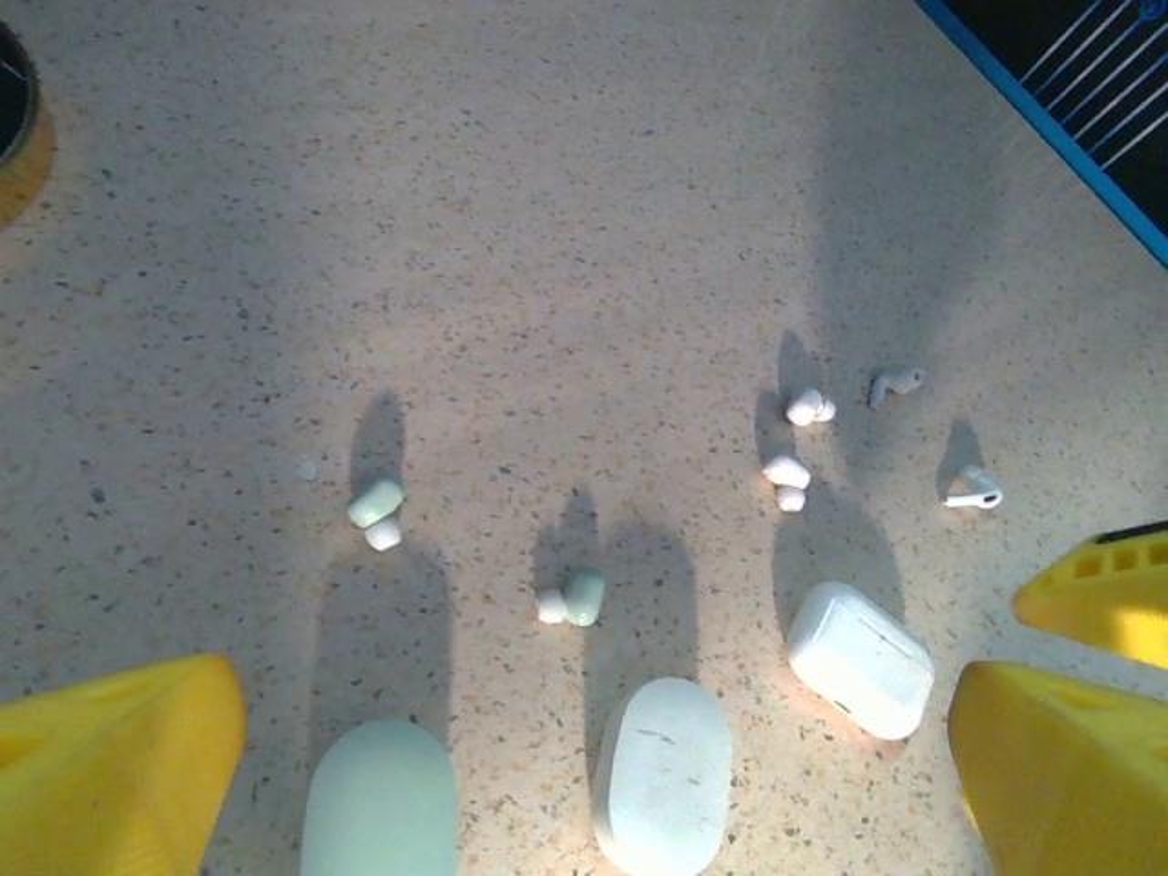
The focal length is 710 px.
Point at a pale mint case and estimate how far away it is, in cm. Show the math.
Pixel: (380, 805)
Edges: (307, 797), (457, 797)
Span in pixels = 457 - 307 = 150 px
Physical span ≈ 4.0 cm
Depth = focal length × physical span / span in pixels = 710 × 4.0 / 150 = 18.9 cm
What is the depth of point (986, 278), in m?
0.459
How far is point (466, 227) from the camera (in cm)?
33.3
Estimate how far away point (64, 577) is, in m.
0.213
